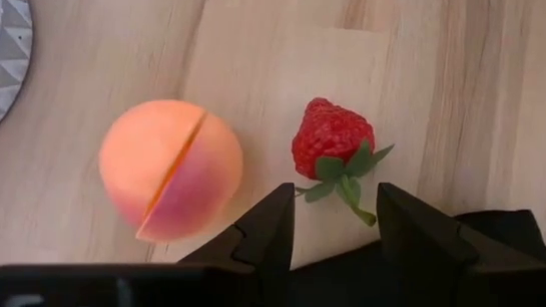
Is the strawberry seen at (334, 141) within 3 centimetres of the gripper's line of approach? Yep.
Which way should the end effector shift to line up with the peach-coloured ball seen at (170, 162), left or right? left
